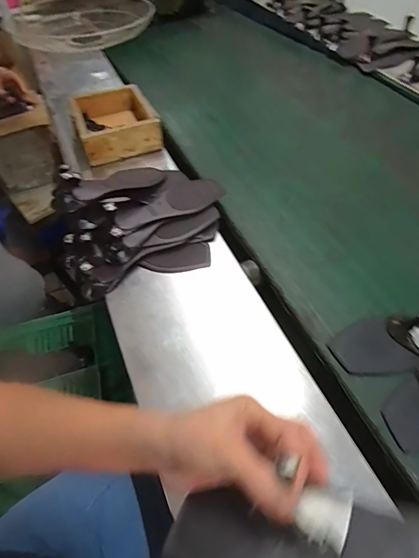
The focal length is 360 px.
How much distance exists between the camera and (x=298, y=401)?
16.05 inches

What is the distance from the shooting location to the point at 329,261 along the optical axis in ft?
1.802

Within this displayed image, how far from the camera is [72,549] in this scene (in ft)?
1.353

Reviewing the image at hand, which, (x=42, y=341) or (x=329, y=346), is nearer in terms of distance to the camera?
(x=329, y=346)

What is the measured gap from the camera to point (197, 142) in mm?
799

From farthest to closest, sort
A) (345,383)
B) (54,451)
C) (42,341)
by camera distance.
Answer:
(42,341), (345,383), (54,451)

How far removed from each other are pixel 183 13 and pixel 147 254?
1.393 m

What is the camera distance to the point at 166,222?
0.566m

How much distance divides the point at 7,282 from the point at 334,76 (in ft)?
3.207

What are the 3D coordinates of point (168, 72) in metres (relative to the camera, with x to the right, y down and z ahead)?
(-0.135, -0.683, 1.201)

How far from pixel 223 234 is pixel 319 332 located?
217 mm

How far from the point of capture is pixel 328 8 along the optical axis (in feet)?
3.999

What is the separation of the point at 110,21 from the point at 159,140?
1.177 m

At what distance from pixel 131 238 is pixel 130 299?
92 mm

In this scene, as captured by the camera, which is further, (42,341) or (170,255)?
(42,341)

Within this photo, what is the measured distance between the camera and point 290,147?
758 mm

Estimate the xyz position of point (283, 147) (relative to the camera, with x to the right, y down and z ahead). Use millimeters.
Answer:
(156, -277, 764)

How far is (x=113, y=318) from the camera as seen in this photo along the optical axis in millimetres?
504

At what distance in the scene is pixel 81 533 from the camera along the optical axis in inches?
16.57

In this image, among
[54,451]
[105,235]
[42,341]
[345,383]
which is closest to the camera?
[54,451]

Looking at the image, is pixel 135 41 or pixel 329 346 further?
pixel 135 41

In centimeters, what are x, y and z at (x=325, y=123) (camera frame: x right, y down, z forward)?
(25.3, -33.9, 79.2)

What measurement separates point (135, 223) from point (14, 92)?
1.684 ft
